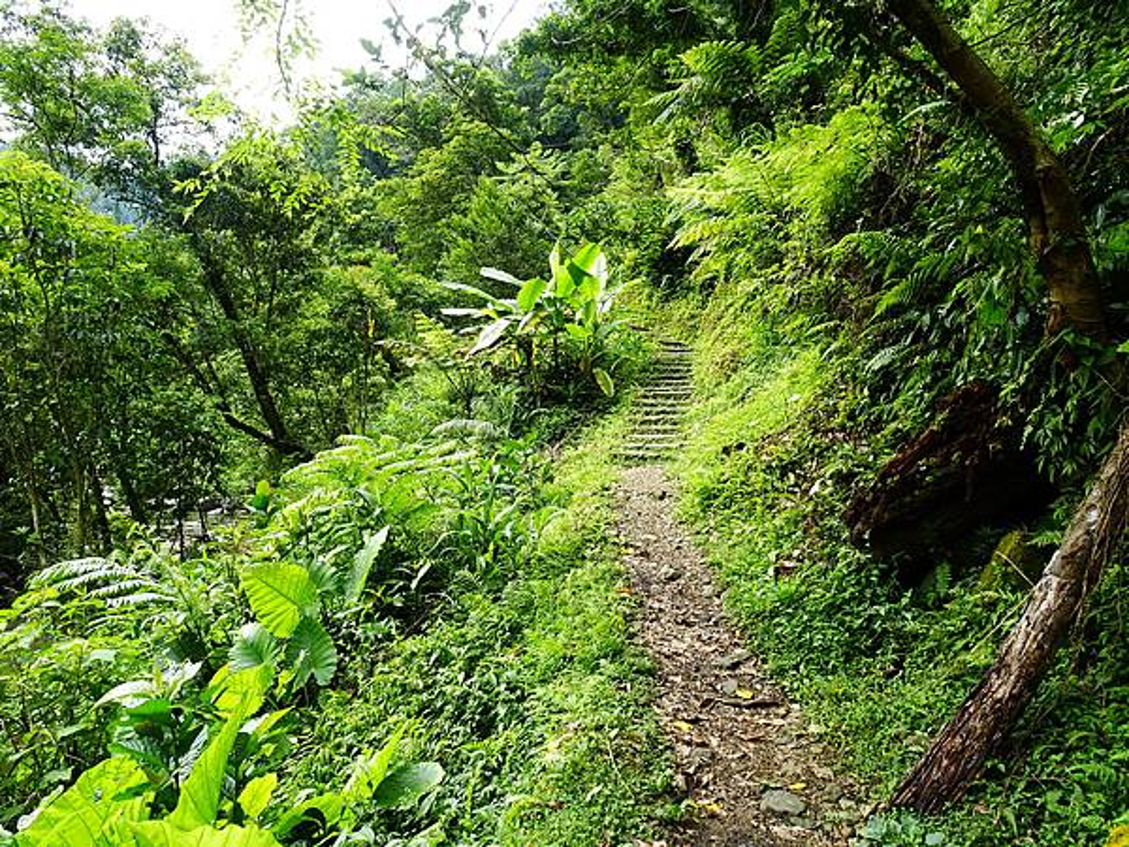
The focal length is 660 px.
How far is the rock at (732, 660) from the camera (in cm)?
345.9
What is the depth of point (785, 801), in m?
2.484
